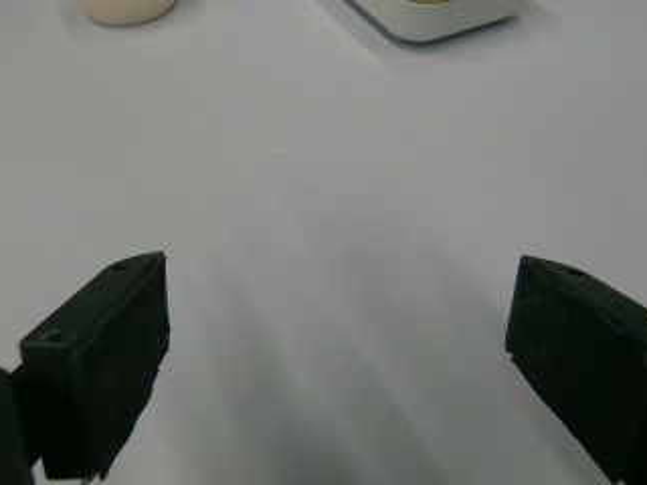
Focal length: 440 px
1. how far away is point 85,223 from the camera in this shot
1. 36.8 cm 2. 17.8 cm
2
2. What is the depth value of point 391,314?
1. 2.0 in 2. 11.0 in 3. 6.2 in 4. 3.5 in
3
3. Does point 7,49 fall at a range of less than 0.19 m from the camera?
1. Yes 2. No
2
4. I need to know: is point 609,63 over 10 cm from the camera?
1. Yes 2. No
1
